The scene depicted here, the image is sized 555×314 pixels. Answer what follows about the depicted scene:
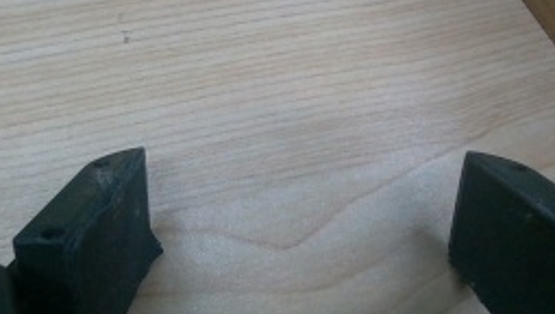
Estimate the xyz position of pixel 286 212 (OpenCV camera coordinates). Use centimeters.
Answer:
(0.2, 1.3, 10.9)

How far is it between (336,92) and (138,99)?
52mm

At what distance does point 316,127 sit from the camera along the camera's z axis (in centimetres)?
12.0

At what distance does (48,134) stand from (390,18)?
9.9 centimetres

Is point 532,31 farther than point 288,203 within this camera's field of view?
Yes

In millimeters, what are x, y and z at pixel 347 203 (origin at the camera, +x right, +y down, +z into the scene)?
(16, 11, 110)

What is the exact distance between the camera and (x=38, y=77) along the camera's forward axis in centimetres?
12.5

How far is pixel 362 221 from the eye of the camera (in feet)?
0.355

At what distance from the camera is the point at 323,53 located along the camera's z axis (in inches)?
5.20

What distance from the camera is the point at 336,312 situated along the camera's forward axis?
0.098 m

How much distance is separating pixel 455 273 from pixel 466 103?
0.046 meters

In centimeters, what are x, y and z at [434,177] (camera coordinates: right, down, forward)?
(3.7, 0.5, 11.4)

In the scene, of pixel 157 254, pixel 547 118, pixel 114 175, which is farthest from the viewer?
pixel 547 118

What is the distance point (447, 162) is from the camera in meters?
0.116

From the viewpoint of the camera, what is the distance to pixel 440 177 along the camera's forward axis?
0.375 feet

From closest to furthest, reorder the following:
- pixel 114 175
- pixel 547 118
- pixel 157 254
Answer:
pixel 114 175 < pixel 157 254 < pixel 547 118

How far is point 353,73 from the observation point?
0.423 feet

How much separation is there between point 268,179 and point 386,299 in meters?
0.037

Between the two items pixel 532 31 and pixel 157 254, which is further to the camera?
pixel 532 31

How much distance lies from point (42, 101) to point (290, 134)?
0.065 metres

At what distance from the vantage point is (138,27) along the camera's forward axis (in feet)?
0.444

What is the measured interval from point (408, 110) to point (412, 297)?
4.8 cm
